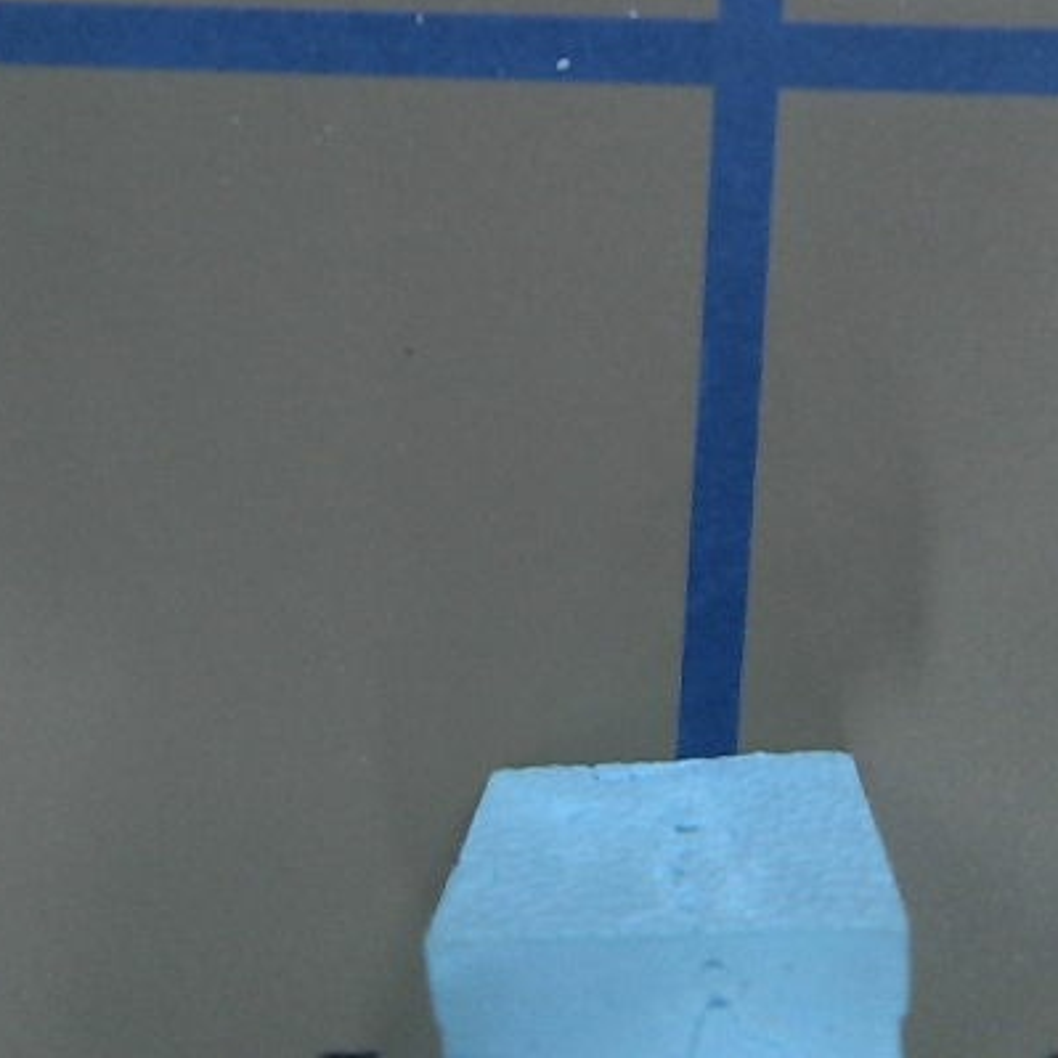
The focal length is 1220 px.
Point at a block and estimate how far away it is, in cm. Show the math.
Pixel: (648, 910)
Edge pixels: (441, 905), (902, 905)
Span in the image = 902 - 441 = 461 px
Physical span ~ 5.6 cm
Distance = focal length * physical span / span in the image = 1220 * 5.6 / 461 = 14.8 cm
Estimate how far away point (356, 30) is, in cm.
19.5
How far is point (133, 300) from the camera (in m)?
0.201
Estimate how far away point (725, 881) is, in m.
0.154
